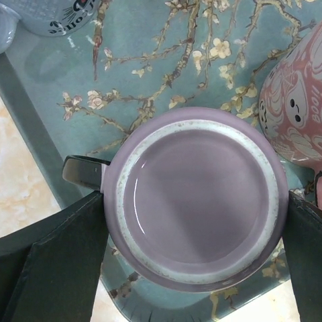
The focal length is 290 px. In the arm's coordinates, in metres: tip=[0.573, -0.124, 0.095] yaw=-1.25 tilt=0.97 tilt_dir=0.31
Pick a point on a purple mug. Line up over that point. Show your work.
Purple mug: at (196, 194)
Going straight down, the gripper lands at: (193, 198)
Offset right in the picture ≈ 0.002 m
Offset up in the picture ≈ 0.002 m
Picture right, in the arm's axes = (cos(yaw), sin(yaw)) = (cos(-1.25), sin(-1.25)) = (0.315, -0.949)
Picture up, in the arm's axes = (-sin(yaw), cos(yaw)) = (0.949, 0.315)
Move = offset right × picture right + offset up × picture up = 0.002 × (0.315, -0.949) + 0.002 × (0.949, 0.315) = (0.003, -0.001) m
New position = tip + move = (0.573, -0.124) + (0.003, -0.001) = (0.576, -0.125) m
Length of the move = √(0.003² + (-0.001)²) = 0.003 m
Lined up to begin with (within 0.02 m)? 0.003 < 0.02, so yes
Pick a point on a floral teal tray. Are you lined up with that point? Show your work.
Floral teal tray: at (127, 74)
Going straight down, the gripper lands at: (193, 198)
Offset right in the picture ≈ -0.048 m
Offset up in the picture ≈ 0.088 m
Picture right, in the arm's axes = (cos(yaw), sin(yaw)) = (cos(-1.25), sin(-1.25)) = (0.315, -0.949)
Picture up, in the arm's axes = (-sin(yaw), cos(yaw)) = (0.949, 0.315)
Move = offset right × picture right + offset up × picture up = -0.048 × (0.315, -0.949) + 0.088 × (0.949, 0.315) = (0.068, 0.073) m
New position = tip + move = (0.573, -0.124) + (0.068, 0.073) = (0.641, -0.051) m
Length of the move = √(0.068² + 0.073²) = 0.100 m
Lined up (within 0.02 m)? 0.100 ≥ 0.02, so no
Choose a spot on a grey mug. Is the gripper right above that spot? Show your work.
Grey mug: at (39, 16)
Going straight down, the gripper lands at: (193, 198)
Offset right in the picture ≈ -0.103 m
Offset up in the picture ≈ 0.118 m
Picture right, in the arm's axes = (cos(yaw), sin(yaw)) = (cos(-1.25), sin(-1.25)) = (0.315, -0.949)
Picture up, in the arm's axes = (-sin(yaw), cos(yaw)) = (0.949, 0.315)
Move = offset right × picture right + offset up × picture up = -0.103 × (0.315, -0.949) + 0.118 × (0.949, 0.315) = (0.080, 0.135) m
New position = tip + move = (0.573, -0.124) + (0.080, 0.135) = (0.653, 0.011) m
Length of the move = √(0.080² + 0.135²) = 0.157 m
Lined up (within 0.02 m)? 0.157 ≥ 0.02, so no
